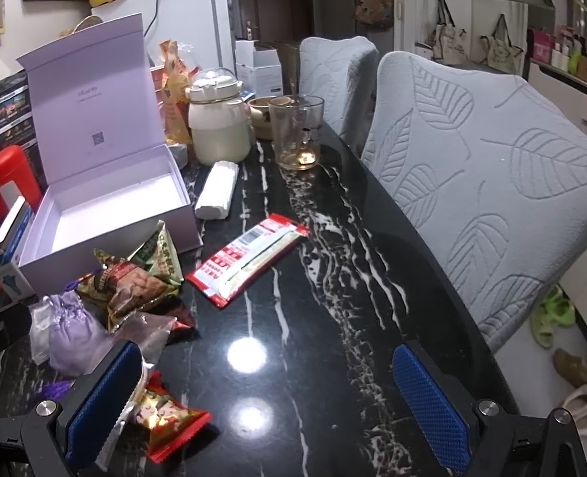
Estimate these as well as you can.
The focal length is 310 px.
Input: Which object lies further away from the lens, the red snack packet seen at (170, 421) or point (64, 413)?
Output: the red snack packet seen at (170, 421)
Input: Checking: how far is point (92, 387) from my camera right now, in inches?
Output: about 2.7 in
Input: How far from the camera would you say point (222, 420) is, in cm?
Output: about 19.2 cm
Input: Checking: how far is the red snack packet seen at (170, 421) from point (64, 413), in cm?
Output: about 13.2 cm
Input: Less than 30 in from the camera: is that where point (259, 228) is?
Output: yes
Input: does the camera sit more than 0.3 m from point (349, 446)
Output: no
